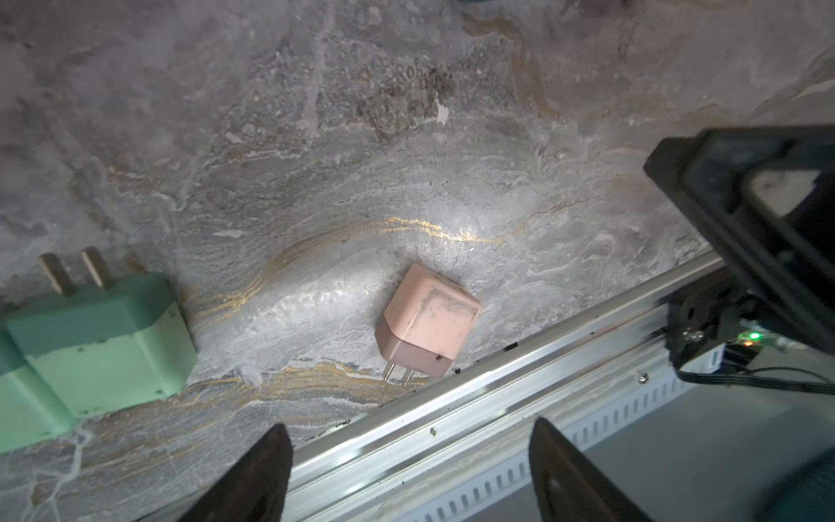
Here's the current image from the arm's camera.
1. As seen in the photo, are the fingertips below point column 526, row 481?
No.
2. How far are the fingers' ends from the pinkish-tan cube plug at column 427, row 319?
~0.055 m.
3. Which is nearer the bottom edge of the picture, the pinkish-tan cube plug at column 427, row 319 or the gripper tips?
The gripper tips.
